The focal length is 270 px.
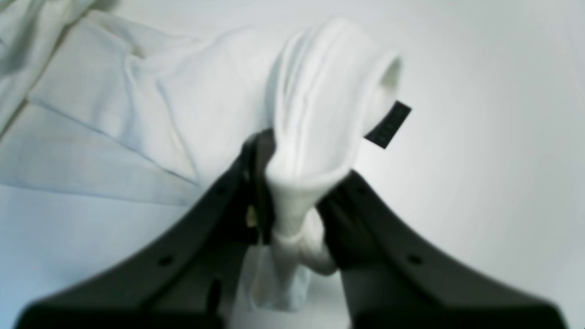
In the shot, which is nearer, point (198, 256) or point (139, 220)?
point (198, 256)

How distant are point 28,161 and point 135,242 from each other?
112mm

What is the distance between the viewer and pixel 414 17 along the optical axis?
21.3 cm

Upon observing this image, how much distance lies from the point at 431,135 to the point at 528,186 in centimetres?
9.0

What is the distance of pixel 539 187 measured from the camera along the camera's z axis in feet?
0.703

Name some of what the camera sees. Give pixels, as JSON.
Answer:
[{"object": "T-shirt", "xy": [315, 112]}, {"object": "small black tag", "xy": [388, 124]}]

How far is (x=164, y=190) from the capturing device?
21.6cm

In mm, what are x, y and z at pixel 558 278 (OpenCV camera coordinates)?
(218, 94, 213)

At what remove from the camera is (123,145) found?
0.216m

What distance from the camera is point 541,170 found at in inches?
8.43

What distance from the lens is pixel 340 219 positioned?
7.8cm

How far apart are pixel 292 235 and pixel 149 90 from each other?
0.616ft

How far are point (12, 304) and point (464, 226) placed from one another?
38.1cm

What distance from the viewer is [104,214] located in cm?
21.9

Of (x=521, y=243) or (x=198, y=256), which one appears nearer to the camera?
(x=198, y=256)

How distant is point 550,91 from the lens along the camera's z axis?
0.699 feet

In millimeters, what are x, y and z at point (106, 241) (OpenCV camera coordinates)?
(-154, 64, 217)
